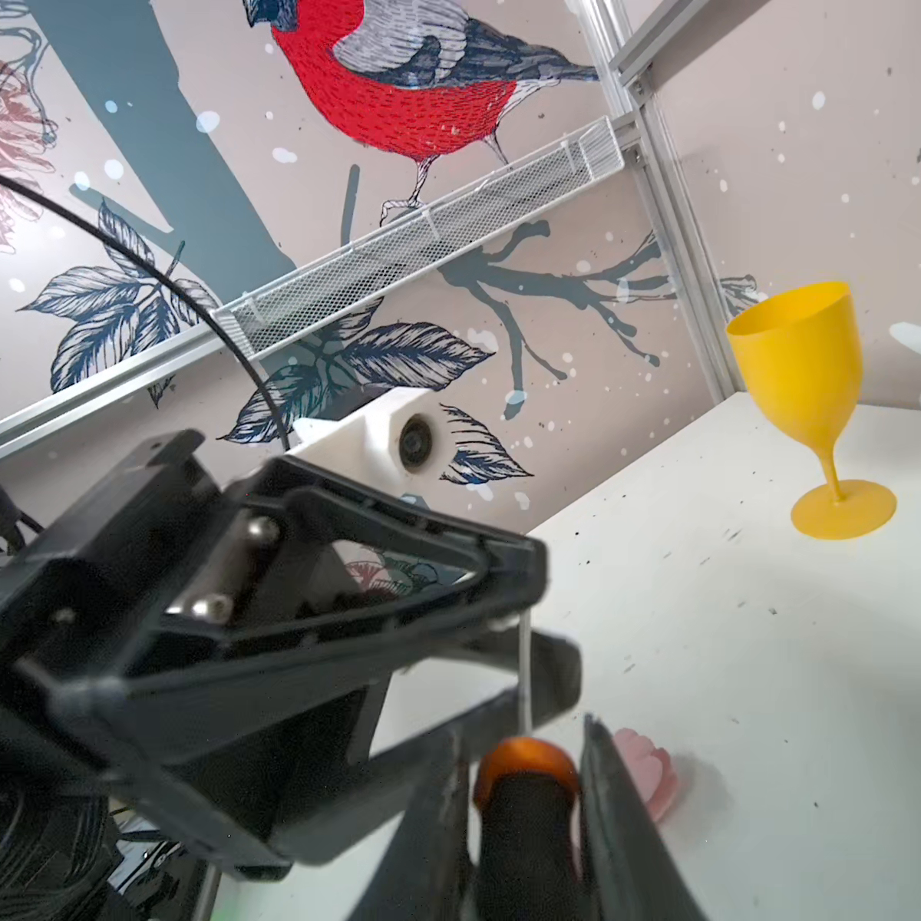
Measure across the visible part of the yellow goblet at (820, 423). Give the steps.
Physical span ~ 18.4 cm
Edge pixels: (783, 294), (853, 537)
Apparent span = sqrt((853 - 783)**2 + (537 - 294)**2) = 253 px
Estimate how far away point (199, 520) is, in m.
0.131
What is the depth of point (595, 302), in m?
0.702
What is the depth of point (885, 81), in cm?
42.5
